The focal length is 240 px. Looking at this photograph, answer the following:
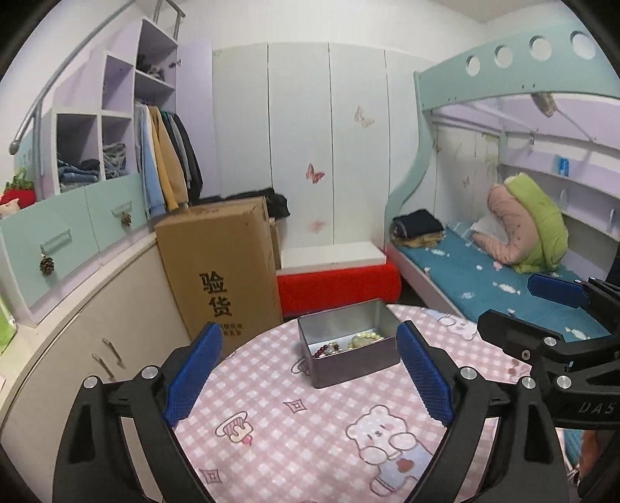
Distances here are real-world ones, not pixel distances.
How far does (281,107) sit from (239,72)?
39.6cm

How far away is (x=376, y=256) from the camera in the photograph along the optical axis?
1.46 m

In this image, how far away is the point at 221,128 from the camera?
1.30 meters

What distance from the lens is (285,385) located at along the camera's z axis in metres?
0.32

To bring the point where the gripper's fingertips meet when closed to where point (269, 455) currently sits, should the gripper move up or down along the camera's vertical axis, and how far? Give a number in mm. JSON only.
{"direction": "down", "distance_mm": 200}

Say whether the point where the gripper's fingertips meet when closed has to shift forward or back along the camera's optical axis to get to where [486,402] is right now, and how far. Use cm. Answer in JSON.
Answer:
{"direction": "back", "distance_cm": 7.7}

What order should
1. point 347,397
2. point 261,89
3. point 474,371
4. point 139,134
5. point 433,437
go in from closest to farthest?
point 474,371 → point 433,437 → point 347,397 → point 139,134 → point 261,89

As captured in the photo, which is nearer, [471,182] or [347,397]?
[347,397]

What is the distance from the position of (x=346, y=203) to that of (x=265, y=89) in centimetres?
95.9

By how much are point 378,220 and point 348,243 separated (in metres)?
0.28

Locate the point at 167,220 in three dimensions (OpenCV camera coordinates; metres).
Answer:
(-0.610, -0.167, 0.874)

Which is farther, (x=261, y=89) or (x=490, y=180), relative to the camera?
(x=490, y=180)

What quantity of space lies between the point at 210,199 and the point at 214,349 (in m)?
1.48

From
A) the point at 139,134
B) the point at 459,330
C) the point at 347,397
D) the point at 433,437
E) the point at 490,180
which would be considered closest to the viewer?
the point at 433,437

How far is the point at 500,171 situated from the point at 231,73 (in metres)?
2.27

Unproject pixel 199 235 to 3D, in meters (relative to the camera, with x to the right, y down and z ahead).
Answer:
(-0.426, -0.091, 0.839)

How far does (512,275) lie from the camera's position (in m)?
1.02

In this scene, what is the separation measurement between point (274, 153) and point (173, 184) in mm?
696

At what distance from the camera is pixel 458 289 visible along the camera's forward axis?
97.8 centimetres

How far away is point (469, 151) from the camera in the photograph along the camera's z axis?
1.48 m

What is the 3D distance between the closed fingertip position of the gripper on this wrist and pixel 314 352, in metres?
0.27

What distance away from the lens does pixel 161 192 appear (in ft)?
2.95

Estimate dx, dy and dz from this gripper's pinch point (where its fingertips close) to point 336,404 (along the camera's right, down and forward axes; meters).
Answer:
(0.034, 0.162, 0.152)

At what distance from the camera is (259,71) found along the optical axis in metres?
1.17

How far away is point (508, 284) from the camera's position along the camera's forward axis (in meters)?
0.94

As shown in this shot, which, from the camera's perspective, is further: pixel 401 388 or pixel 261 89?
pixel 261 89

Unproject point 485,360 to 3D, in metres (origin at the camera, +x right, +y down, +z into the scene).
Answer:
(0.292, 0.170, 0.297)
